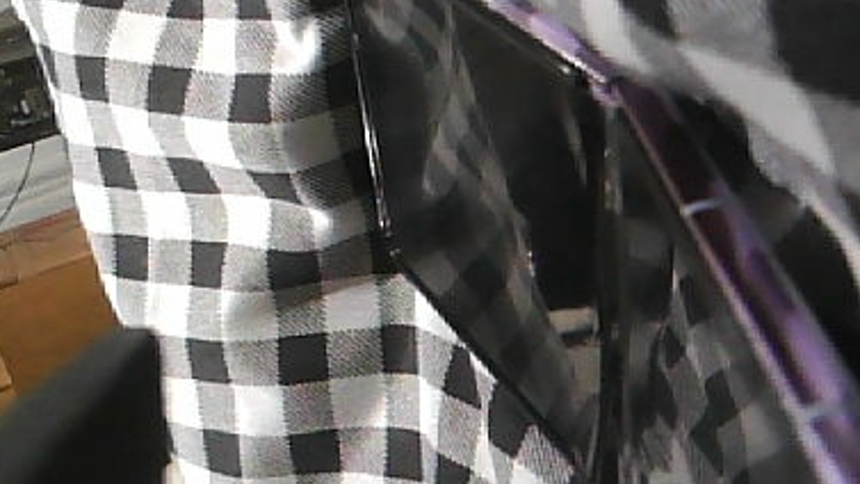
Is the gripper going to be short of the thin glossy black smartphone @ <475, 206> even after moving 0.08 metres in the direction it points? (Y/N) N
